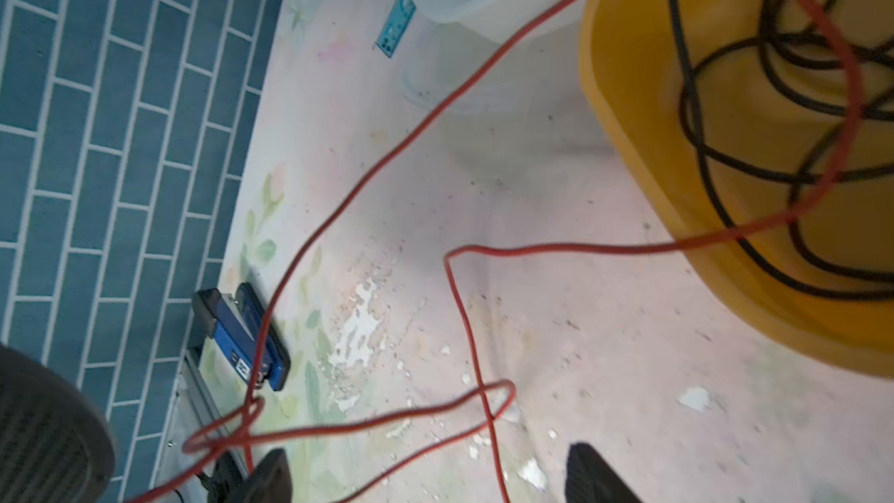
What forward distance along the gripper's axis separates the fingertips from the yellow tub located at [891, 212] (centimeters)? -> 6.9 centimeters
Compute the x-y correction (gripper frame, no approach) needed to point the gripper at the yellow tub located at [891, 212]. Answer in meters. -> 0.163 meters to the right, 0.026 meters up
